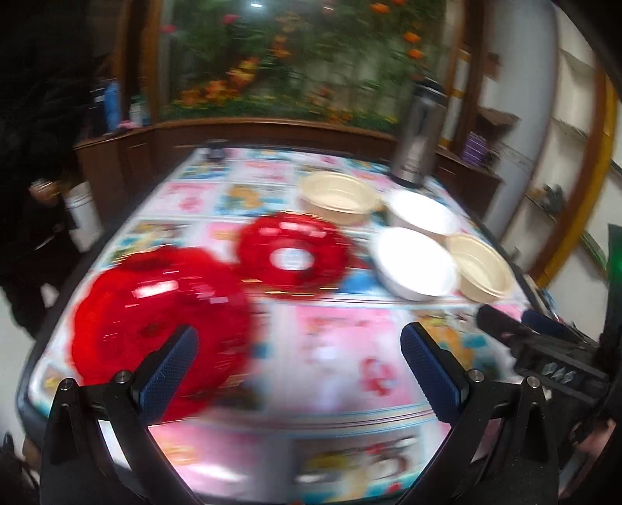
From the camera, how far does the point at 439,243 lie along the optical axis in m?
0.36

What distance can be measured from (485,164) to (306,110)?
4.194 feet

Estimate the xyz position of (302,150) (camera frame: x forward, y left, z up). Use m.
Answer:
(0.695, -0.010, 0.322)

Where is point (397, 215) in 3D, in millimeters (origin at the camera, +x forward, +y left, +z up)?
(370, -162, 64)

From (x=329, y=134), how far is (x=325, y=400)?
1.35m

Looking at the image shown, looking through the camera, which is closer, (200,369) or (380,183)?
(200,369)

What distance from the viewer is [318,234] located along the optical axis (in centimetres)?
35.4

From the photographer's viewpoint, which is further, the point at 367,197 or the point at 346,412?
the point at 367,197

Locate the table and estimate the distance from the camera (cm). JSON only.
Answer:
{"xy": [334, 350], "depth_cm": 23.4}

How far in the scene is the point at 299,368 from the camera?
0.702ft

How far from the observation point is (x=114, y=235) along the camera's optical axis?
32.7 centimetres

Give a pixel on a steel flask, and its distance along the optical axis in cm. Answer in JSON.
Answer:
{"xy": [418, 136], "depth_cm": 50.2}

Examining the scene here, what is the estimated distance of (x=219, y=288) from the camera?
0.830ft

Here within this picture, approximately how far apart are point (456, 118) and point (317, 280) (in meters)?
1.75

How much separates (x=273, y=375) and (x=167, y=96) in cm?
161.5

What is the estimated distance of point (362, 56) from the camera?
1.01 m

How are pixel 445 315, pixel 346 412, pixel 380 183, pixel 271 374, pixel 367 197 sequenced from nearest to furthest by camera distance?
pixel 346 412 → pixel 271 374 → pixel 445 315 → pixel 367 197 → pixel 380 183

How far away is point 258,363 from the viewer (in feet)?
0.70

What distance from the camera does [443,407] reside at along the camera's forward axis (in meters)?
0.06
